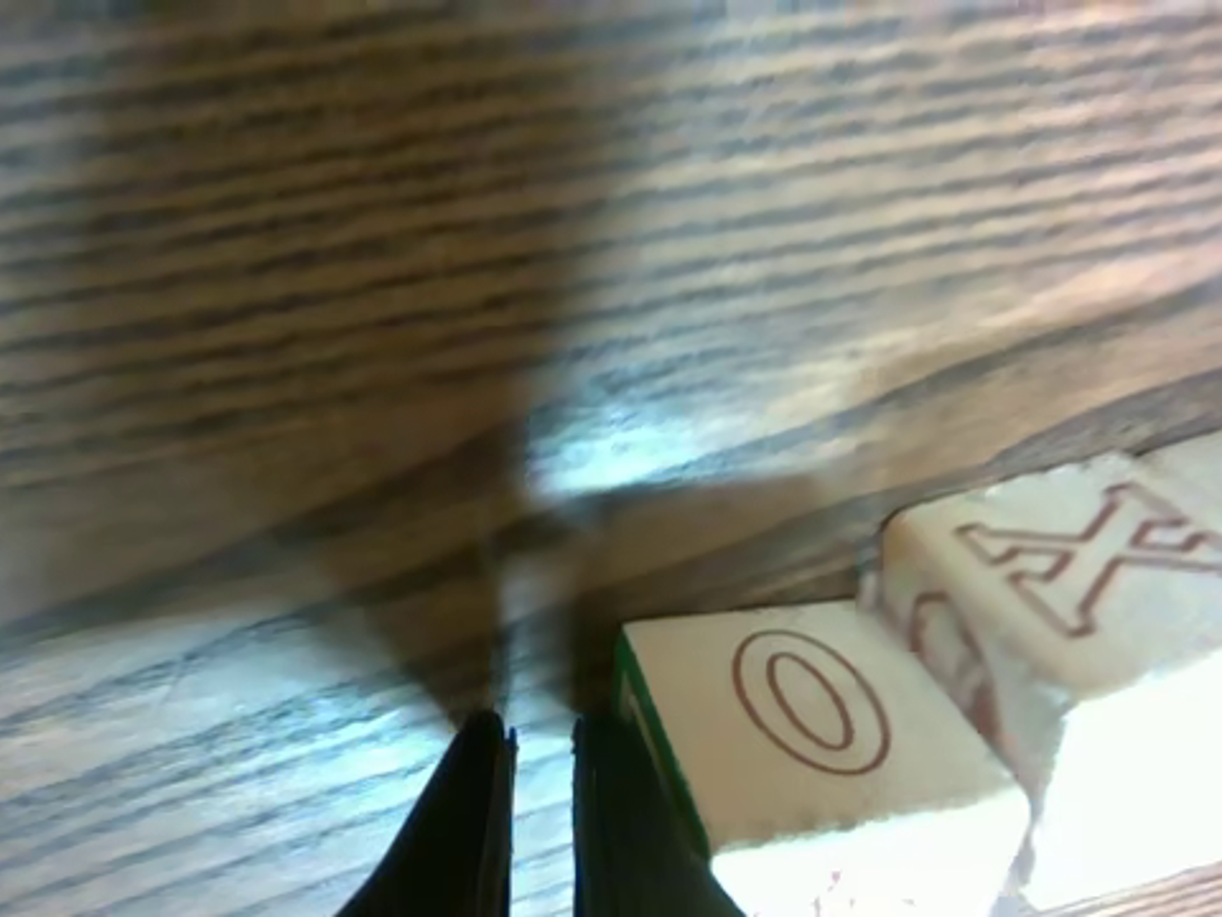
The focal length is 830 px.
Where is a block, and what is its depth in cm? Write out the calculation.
Pixel: (849, 798)
Opposite edges: (655, 759), (996, 759)
Size in pixels = 996 - 655 = 341 px
True size ≈ 3.2 cm
Depth = focal length * true size / size in pixels = 830 * 3.2 / 341 = 7.8 cm
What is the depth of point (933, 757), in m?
0.078
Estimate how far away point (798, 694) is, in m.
0.085
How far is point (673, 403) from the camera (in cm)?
8.2
